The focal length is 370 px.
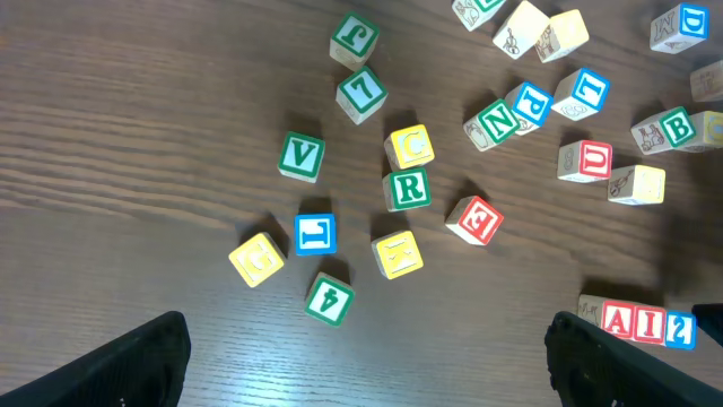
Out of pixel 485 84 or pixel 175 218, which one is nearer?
pixel 175 218

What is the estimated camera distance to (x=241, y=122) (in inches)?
12.04

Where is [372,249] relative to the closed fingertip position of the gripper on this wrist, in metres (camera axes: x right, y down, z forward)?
(0.007, 0.004, 0.217)

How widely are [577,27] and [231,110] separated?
12.11 inches

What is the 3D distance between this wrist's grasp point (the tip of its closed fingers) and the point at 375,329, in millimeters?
225

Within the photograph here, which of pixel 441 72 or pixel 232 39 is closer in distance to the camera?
pixel 232 39

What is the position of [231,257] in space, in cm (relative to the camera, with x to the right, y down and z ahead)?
(-9.8, 3.9, 26.9)

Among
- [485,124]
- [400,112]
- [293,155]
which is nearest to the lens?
[293,155]

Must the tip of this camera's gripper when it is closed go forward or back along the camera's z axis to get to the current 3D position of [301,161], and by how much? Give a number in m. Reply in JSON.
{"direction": "forward", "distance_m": 0.184}

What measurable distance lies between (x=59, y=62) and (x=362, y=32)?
24.4cm

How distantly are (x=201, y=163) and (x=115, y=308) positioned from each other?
0.130m

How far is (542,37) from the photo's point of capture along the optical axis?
1.081 feet

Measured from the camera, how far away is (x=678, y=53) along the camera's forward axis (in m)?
0.366

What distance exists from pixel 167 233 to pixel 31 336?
0.122m

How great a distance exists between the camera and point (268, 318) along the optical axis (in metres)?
0.297

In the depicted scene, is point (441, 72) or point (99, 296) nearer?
point (99, 296)

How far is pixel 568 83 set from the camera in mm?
325

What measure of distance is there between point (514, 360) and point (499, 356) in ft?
0.047

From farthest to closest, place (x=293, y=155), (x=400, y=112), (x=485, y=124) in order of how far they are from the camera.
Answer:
(x=400, y=112), (x=485, y=124), (x=293, y=155)

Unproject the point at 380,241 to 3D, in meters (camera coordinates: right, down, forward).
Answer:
(0.012, 0.029, 0.284)

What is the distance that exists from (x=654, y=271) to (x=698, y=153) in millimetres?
129

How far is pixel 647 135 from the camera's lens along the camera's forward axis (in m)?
0.339

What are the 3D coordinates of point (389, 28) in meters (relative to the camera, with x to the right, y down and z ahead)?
(0.022, -0.158, 0.329)

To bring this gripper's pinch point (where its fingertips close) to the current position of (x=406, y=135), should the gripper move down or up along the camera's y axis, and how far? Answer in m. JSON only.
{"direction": "up", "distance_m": 0.088}

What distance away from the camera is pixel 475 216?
29.4cm

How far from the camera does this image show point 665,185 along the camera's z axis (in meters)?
0.354

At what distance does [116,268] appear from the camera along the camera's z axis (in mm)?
285
